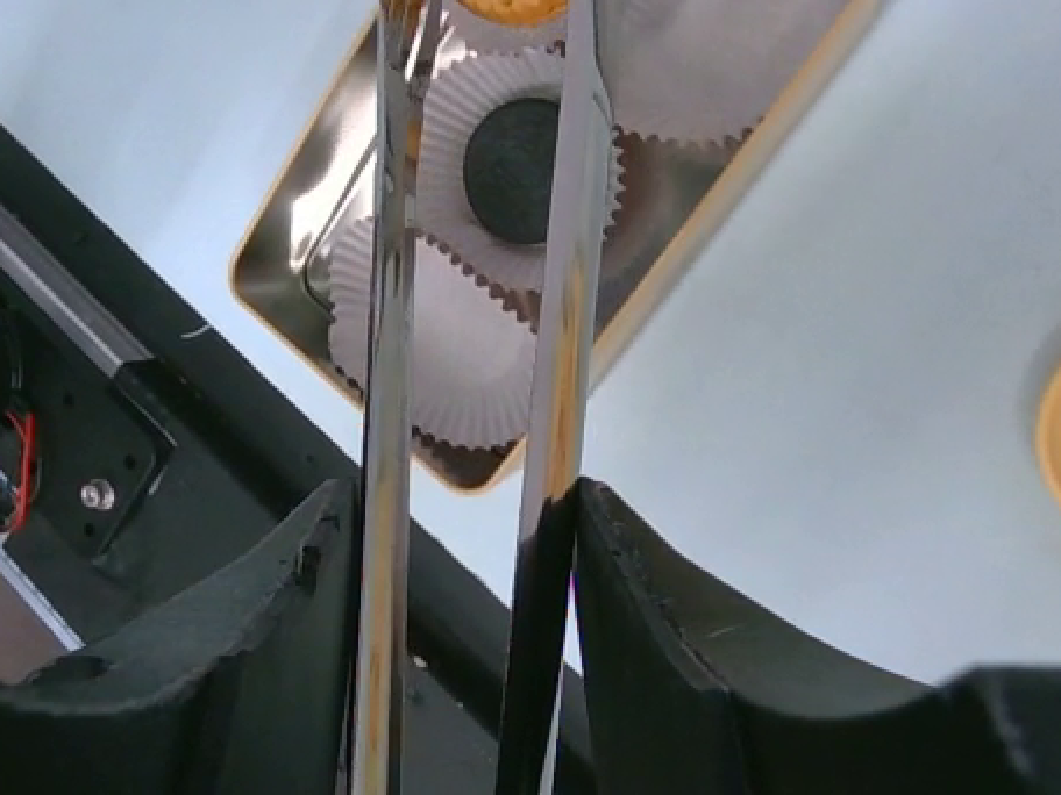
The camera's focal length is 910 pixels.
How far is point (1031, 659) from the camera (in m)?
0.264
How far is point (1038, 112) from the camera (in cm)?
24.9
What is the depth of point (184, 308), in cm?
37.6
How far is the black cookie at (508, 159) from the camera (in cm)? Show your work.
True span ≈ 4.3 cm
Endpoints: (501, 238), (514, 102)
Span in the image = √((514 - 501)² + (238 - 102)²) = 137 px
Depth = focal length × true span / span in the image = 910 × 4.3 / 137 = 28.6 cm
